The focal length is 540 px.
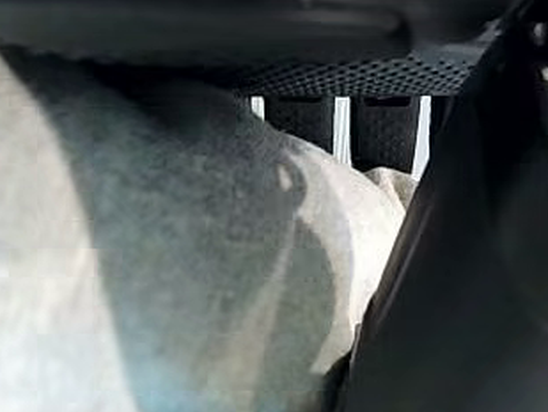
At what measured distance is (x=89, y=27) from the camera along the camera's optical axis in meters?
0.06

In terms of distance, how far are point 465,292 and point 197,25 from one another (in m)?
0.04

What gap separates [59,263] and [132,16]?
0.03 meters

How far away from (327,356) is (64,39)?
0.193 feet

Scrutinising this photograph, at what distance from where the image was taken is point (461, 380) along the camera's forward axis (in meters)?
0.07

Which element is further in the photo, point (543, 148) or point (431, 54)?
point (431, 54)

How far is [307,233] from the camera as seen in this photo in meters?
0.09

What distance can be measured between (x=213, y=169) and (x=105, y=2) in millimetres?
27

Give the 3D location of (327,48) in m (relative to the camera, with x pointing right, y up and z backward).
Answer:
(0.007, 0.020, -0.067)

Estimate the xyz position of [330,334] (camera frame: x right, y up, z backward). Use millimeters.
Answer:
(9, -21, -88)

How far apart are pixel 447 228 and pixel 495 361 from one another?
0.054ft

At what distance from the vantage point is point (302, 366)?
0.281ft

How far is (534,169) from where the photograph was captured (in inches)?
2.13

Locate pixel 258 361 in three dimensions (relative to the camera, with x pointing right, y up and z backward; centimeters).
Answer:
(-0.2, -2.2, -8.1)

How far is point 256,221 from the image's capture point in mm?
80

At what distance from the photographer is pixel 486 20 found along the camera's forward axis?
6.0 cm

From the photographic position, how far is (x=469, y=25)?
2.38 inches

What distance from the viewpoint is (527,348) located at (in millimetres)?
59

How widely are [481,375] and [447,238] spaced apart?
0.056 ft
